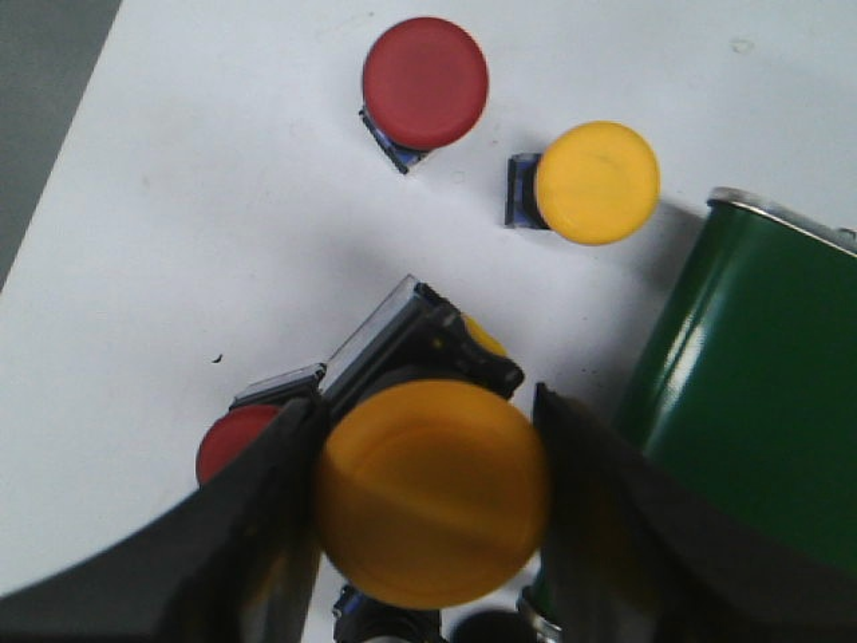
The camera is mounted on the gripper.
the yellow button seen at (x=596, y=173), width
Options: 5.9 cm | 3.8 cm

3.8 cm

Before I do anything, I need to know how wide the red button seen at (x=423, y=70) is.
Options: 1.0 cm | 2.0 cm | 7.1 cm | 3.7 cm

3.7 cm

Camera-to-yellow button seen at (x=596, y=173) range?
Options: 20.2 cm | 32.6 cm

20.2 cm

